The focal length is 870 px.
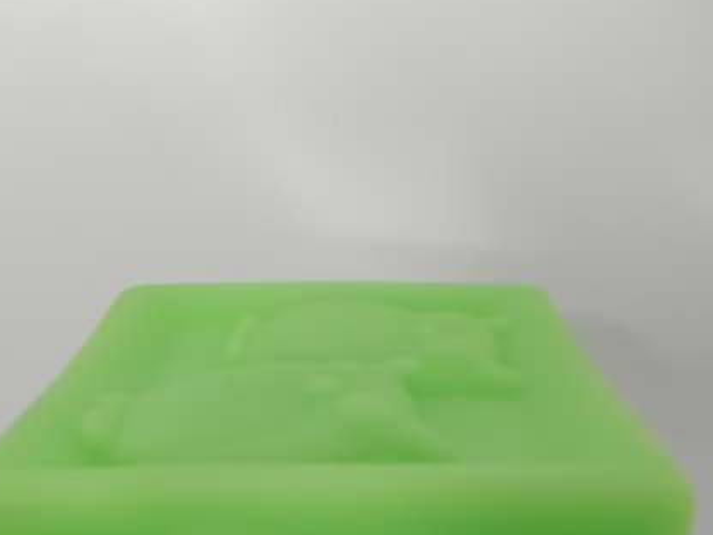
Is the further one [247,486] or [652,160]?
[652,160]

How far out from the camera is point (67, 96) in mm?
139

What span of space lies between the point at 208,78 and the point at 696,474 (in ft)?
0.36

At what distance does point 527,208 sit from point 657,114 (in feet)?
0.08

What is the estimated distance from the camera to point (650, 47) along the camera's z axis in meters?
0.14

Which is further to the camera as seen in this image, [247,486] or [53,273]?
[53,273]

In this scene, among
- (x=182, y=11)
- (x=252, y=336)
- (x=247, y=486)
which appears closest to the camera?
(x=247, y=486)

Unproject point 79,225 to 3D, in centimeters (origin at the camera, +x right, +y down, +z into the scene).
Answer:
(-4.6, -0.7, 14.4)

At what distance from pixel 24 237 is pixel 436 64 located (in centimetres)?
7.3

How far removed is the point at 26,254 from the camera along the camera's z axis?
0.14m

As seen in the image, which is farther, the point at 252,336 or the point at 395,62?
the point at 395,62

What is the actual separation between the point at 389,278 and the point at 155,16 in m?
0.06

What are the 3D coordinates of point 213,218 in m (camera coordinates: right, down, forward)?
(-0.024, -0.008, 0.144)

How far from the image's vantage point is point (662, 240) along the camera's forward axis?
14.7 centimetres

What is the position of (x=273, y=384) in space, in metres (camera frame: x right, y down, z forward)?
(-0.008, 0.011, 0.083)

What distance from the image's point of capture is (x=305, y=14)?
13.6cm

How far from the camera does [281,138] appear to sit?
0.463 feet

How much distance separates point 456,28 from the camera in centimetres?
13.8

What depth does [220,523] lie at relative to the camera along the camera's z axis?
68mm

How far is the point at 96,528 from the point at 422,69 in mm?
93

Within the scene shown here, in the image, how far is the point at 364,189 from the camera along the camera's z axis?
0.14 m

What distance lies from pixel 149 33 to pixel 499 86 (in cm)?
5.6

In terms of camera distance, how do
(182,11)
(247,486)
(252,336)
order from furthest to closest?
(182,11) → (252,336) → (247,486)
